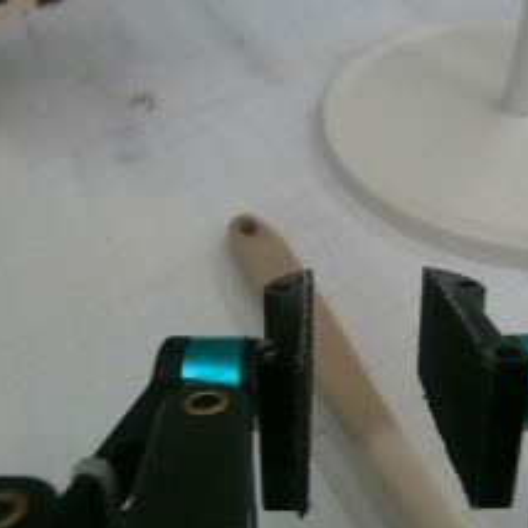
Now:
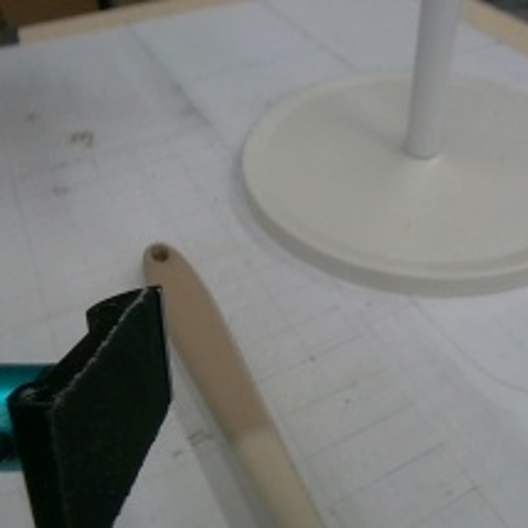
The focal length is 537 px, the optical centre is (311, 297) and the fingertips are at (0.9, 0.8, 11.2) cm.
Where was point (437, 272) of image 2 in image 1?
out of view
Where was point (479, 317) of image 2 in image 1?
out of view
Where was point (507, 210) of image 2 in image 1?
out of view
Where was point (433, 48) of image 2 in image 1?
out of view
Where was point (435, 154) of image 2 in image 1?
out of view
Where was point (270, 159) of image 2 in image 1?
[354, 119]
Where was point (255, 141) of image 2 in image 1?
[334, 100]
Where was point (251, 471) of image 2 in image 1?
[379, 470]
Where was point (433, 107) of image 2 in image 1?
out of view
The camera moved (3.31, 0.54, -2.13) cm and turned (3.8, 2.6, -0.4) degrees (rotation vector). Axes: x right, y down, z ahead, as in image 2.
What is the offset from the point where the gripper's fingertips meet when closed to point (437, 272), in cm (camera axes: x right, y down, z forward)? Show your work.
In image 1: out of view, so can't triangulate
Depth by eye ≈ 24.2 cm
Right of the camera = (x − centre x) × depth ÷ focal length = (437 − 311) × 24.2 ÷ 537 = 5.7 cm
Down from the camera = (y − centre y) × depth ÷ focal length = (272 − 297) × 24.2 ÷ 537 = -1.1 cm
Offset = (right, down, depth) − fingertips = (5.7, -1.1, 24.2) − (0.9, 0.8, 11.2) = (4.8, -1.9, 13.0) cm
Would closing now pinch that exact spot? no
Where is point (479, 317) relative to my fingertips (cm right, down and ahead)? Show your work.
In image 1: out of view, so can't triangulate
Depth by eye ≈ 23.8 cm
Right of the camera = (x − centre x) × depth ÷ focal length = (479 − 311) × 23.8 ÷ 537 = 7.4 cm
Down from the camera = (y − centre y) × depth ÷ focal length = (317 − 297) × 23.8 ÷ 537 = 0.9 cm
Offset = (right, down, depth) − fingertips = (7.4, 0.9, 23.8) − (0.9, 0.8, 11.2) = (6.5, 0.1, 12.6) cm
Would closing now pinch that exact spot? no
